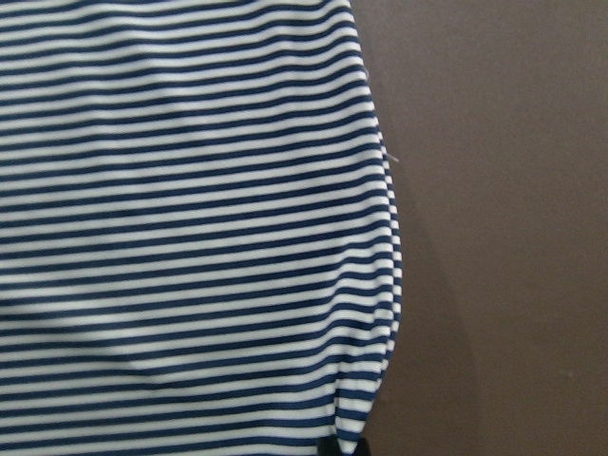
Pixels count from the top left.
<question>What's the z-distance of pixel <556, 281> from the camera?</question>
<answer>Roughly 18.2 centimeters</answer>
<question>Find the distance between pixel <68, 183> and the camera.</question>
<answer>Roughly 18.7 centimeters</answer>
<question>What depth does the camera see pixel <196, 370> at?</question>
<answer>Roughly 17.0 centimeters</answer>
